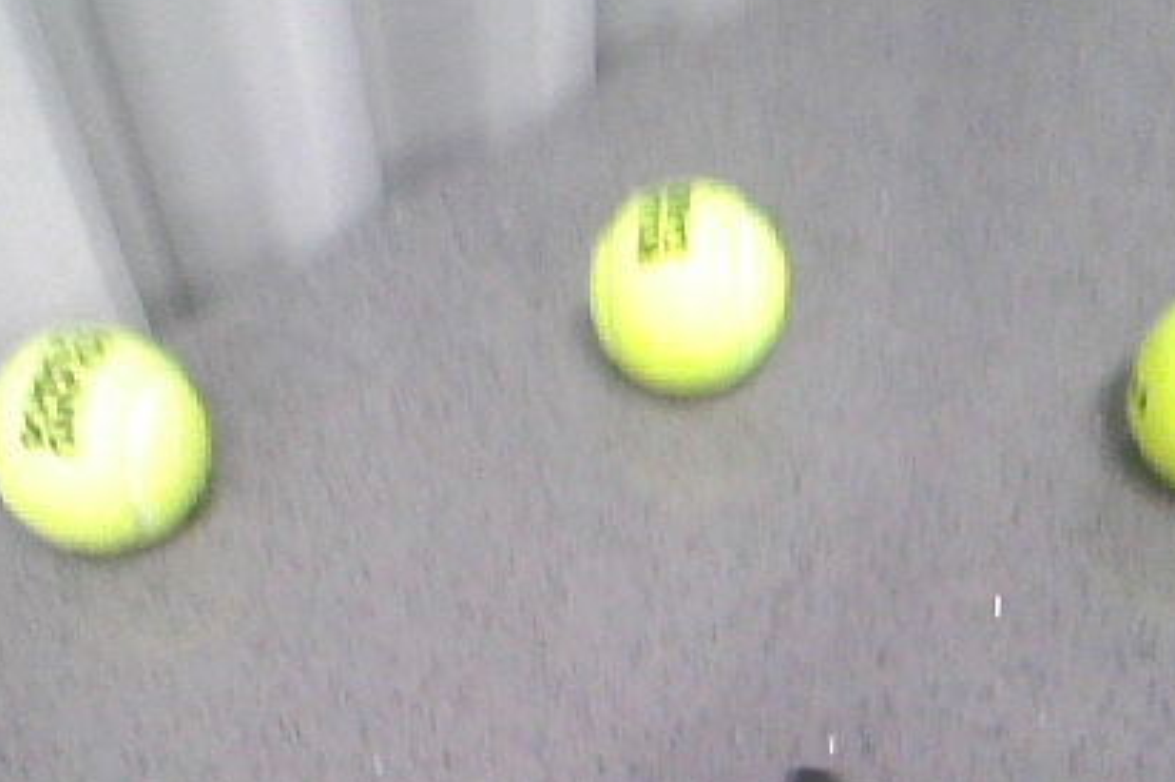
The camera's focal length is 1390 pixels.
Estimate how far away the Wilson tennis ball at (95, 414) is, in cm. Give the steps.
Physical size ≈ 7.0 cm
Opposite edges: (95, 326), (95, 552)
Apparent size = 552 - 326 = 226 px
Distance from the camera = focal length · physical size / apparent size = 1390 · 7.0 / 226 = 43.1 cm
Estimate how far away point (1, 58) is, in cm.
43.4
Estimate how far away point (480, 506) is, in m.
0.47
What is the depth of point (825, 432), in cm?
48.4
